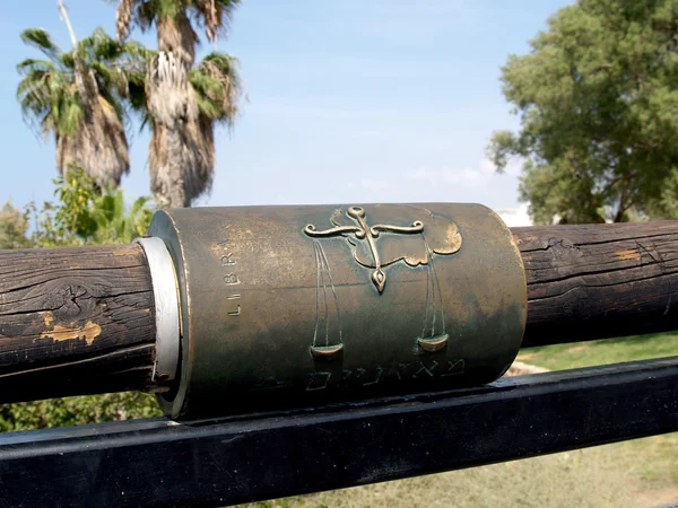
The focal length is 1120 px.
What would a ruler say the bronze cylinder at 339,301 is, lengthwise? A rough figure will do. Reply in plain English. I make the bronze cylinder at 339,301 about 34 centimeters.
